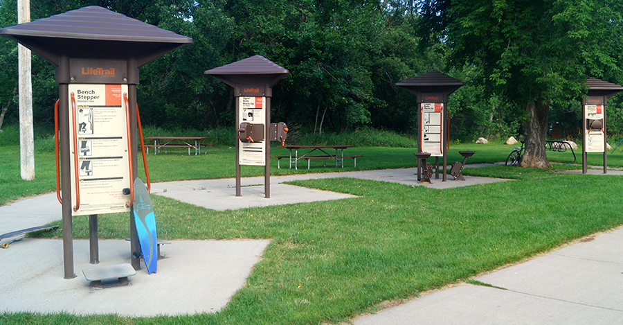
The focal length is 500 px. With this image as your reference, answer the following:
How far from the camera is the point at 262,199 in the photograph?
952cm

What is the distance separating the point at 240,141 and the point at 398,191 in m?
3.44

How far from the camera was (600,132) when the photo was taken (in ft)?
50.1

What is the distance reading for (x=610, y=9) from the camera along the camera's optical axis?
45.2 feet

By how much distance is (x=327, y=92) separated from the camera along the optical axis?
32188mm

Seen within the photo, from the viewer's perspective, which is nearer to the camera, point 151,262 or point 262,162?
point 151,262

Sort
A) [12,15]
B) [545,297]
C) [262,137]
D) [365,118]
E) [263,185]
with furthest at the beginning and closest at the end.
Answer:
[365,118] → [12,15] → [263,185] → [262,137] → [545,297]

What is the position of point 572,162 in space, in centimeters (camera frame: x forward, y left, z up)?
(1892, -989, 0)

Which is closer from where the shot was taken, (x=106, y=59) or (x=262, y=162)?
(x=106, y=59)

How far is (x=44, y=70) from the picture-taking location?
86.0 ft

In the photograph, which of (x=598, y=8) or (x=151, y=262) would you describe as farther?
(x=598, y=8)

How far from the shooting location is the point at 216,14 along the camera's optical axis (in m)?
24.2

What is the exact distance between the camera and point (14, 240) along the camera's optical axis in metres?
6.22

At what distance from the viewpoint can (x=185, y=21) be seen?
77.1ft

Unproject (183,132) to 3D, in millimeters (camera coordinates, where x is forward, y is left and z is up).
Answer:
(29188, 7455, 1778)

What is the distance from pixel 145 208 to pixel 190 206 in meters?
3.57

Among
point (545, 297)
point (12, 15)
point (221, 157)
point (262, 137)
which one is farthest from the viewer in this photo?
point (12, 15)

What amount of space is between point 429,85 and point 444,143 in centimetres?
153

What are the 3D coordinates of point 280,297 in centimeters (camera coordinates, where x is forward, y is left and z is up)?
(409, 25, -110)

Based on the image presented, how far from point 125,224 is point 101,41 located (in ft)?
10.7

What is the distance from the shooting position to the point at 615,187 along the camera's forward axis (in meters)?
10.9

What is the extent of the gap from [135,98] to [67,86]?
619 millimetres

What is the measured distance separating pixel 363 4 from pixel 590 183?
9.48m
